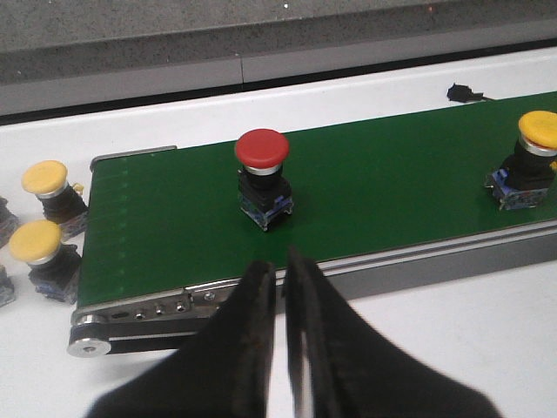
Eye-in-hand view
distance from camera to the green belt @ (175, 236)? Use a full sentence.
The estimated depth of the green belt @ (175, 236) from the camera is 33.9 cm.
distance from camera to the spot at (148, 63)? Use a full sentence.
The estimated depth of the spot at (148, 63) from the camera is 51.9 cm.
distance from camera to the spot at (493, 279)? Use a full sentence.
The estimated depth of the spot at (493, 279) from the camera is 38.3 cm.
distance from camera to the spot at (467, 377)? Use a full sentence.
The estimated depth of the spot at (467, 377) from the camera is 32.7 cm.
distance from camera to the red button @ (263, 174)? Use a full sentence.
The estimated depth of the red button @ (263, 174) from the camera is 29.9 cm.
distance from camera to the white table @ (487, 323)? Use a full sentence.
The estimated depth of the white table @ (487, 323) from the camera is 35.6 cm.
